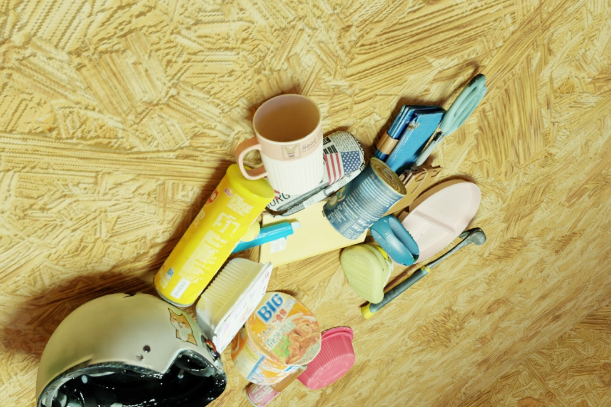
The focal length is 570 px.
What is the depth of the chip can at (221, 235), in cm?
79.0
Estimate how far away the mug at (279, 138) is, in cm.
73.1
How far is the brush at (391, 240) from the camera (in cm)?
105.1
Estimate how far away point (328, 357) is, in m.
1.32
